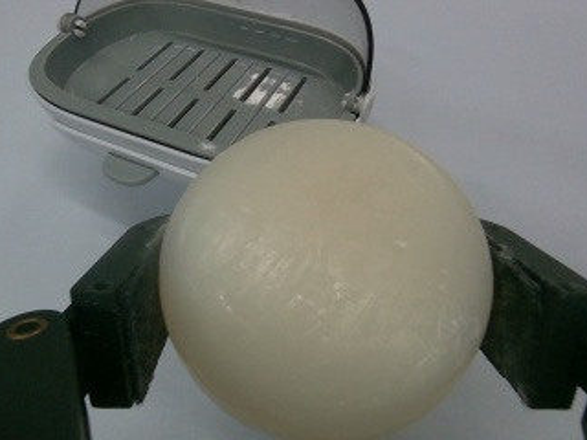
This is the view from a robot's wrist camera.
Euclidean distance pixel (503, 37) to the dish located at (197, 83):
149 mm
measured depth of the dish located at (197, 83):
163 mm
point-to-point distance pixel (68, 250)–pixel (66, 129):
60 mm
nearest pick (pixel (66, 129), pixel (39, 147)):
Pixel (66, 129)
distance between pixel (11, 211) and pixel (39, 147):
36 mm
